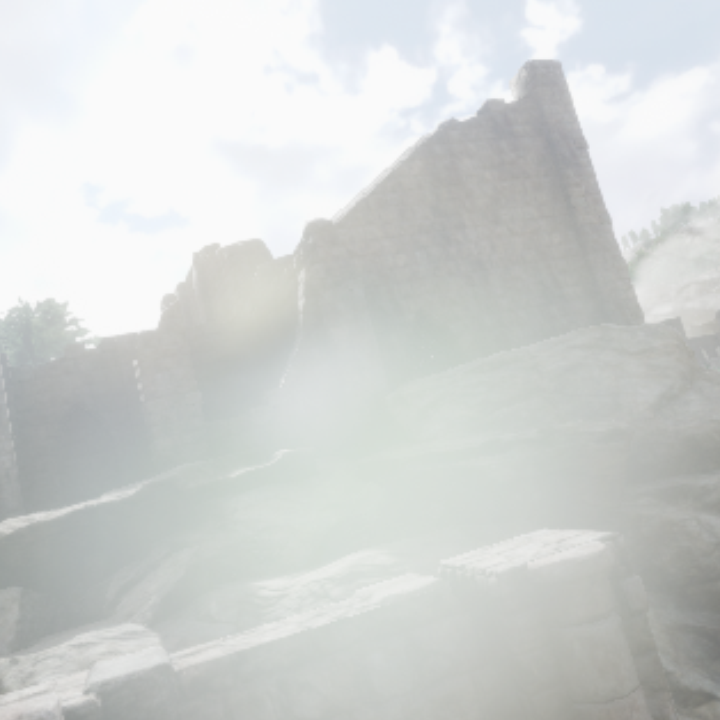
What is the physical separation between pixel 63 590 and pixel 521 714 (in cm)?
1041

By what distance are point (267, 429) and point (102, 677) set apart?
13630mm

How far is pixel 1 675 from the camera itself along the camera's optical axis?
398 inches

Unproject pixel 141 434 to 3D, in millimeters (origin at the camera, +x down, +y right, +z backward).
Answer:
(2362, -6982, -22582)

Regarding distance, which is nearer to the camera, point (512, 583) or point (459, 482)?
point (512, 583)

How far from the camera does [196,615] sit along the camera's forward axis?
1144cm

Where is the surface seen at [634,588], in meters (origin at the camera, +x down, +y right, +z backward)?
(2.01, 2.37, -6.85)

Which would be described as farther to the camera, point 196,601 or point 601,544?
point 196,601

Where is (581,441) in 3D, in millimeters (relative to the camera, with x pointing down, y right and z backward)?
(1512, 4030, -14260)

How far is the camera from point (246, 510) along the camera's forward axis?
1523 centimetres

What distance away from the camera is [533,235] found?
957 inches

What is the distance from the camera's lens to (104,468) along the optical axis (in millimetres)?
22515

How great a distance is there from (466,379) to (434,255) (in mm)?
5393

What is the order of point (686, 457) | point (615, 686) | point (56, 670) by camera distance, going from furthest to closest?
point (686, 457) → point (56, 670) → point (615, 686)

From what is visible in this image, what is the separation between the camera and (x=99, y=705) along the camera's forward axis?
17.8 ft

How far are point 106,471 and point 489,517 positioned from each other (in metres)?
13.0

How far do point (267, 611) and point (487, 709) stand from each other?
5932mm

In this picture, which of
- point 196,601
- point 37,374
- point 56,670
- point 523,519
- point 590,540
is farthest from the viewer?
point 37,374

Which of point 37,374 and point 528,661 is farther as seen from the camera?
point 37,374

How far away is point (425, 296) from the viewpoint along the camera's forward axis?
22280 mm

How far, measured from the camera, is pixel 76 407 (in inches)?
881

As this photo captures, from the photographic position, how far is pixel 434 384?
19.1 m

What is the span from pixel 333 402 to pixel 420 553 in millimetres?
7540
